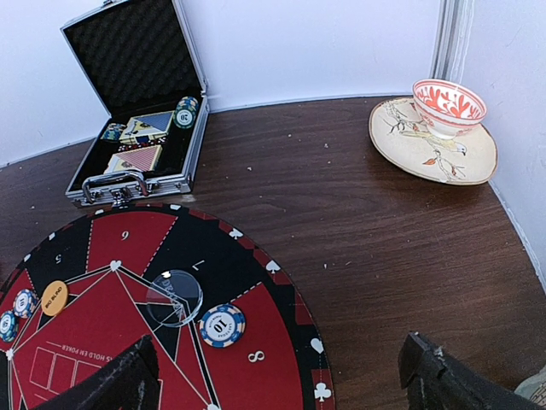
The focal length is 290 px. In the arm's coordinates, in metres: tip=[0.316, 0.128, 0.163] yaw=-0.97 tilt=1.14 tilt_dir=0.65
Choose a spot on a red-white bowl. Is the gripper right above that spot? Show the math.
Red-white bowl: pixel (435, 96)
Where the gripper would land: (303, 389)
Offset right in the image: about 0.238 m
Offset up in the image: about 0.363 m
Image right, in the arm's axes = (cos(yaw), sin(yaw)) = (cos(-0.97), sin(-0.97)) = (0.565, -0.825)
Image up, in the arm's axes = (-sin(yaw), cos(yaw)) = (0.825, 0.565)
Move = offset right * image right + offset up * image up = 0.238 * (0.565, -0.825) + 0.363 * (0.825, 0.565) = (0.434, 0.009) m
Target = tip + move = (0.316, 0.128) + (0.434, 0.009) = (0.750, 0.137) m
Length of the move = sqrt(0.434^2 + 0.009^2) = 0.434 m
Lined up (within 0.02 m)? 0.434 >= 0.02, so no
